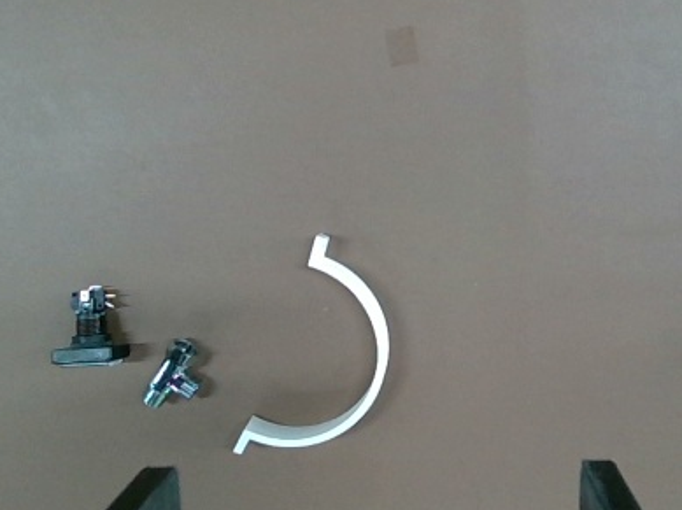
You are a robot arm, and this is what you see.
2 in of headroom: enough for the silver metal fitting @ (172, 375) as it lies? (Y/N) Y
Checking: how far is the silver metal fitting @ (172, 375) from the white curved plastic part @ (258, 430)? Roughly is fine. I get 3 in.
